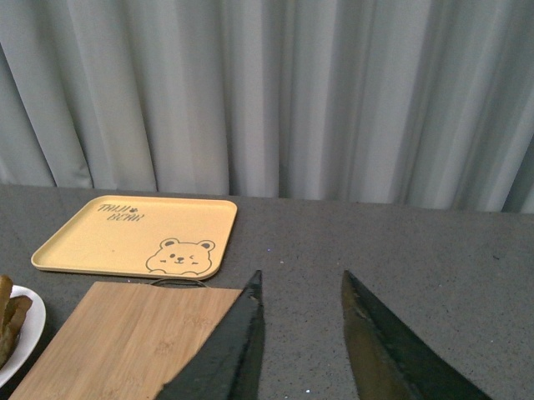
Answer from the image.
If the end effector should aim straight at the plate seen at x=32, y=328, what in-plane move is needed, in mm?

left 291; down 257

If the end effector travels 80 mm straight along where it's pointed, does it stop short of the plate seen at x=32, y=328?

yes

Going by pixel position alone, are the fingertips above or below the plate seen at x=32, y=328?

above

